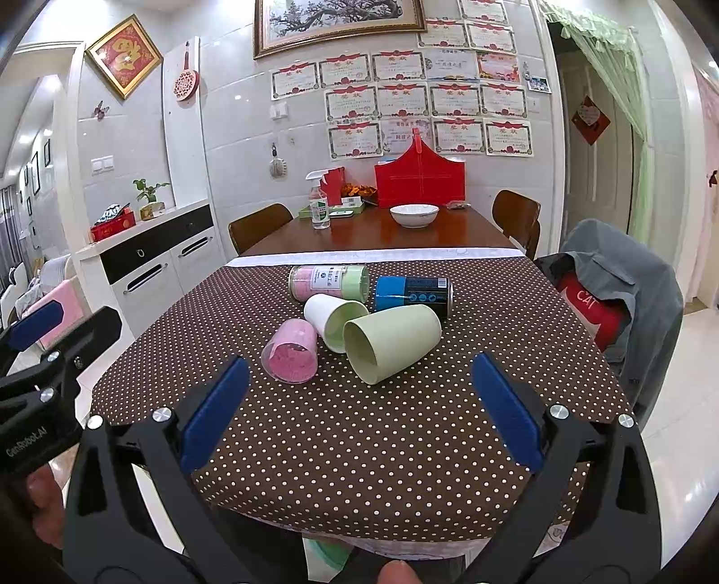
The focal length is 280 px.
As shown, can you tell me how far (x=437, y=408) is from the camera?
26.7cm

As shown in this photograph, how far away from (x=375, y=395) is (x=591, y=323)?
0.59 metres

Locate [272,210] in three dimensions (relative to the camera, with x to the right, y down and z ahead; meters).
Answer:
(-0.416, -0.308, 1.222)

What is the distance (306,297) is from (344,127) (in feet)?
3.79

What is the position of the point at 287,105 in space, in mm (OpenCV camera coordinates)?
(-406, -939, 1273)

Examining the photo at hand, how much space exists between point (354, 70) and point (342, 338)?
1.40 meters

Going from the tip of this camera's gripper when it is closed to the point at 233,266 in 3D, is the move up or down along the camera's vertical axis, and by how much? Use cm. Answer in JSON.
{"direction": "up", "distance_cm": 6.6}

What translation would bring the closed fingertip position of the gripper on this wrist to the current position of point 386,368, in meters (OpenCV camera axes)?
(0.026, 0.060, 0.152)

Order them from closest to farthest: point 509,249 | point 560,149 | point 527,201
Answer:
1. point 509,249
2. point 527,201
3. point 560,149

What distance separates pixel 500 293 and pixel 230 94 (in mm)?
1730

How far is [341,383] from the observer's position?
31.8cm

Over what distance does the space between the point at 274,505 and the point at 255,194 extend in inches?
63.48

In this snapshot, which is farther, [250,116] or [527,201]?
[250,116]

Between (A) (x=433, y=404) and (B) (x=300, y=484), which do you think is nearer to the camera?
(B) (x=300, y=484)

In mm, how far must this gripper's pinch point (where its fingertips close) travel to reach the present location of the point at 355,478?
161

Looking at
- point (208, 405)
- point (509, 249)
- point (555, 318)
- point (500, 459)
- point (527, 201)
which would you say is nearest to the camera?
point (208, 405)

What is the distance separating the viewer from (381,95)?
1.20 meters

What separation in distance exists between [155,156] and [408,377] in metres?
1.99

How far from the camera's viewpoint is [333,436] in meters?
0.25

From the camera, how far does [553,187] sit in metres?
1.24

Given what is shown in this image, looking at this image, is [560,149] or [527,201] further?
[560,149]

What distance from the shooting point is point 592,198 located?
161.7cm

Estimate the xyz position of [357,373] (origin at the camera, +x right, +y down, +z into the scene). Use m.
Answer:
(-0.005, 0.118, 0.323)

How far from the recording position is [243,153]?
1.42 m

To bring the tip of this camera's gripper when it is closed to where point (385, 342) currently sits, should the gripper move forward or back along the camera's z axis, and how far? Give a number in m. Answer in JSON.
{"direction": "forward", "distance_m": 0.153}

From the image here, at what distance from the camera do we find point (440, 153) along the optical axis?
128.5cm

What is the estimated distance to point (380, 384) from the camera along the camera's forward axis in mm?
311
